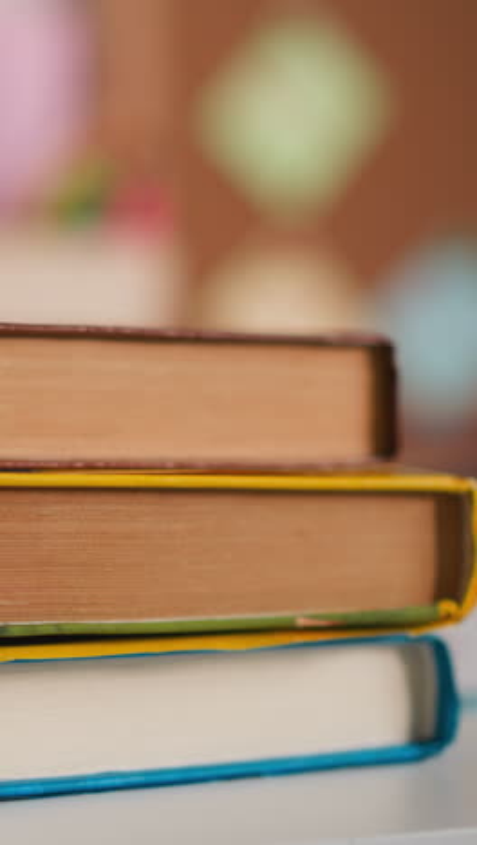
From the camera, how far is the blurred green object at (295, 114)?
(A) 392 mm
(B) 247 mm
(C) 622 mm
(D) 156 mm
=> C
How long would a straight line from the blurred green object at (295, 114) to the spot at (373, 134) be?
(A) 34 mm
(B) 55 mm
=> A
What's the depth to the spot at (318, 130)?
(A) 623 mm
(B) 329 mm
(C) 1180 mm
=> A
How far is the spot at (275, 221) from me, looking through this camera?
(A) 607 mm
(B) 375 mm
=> A
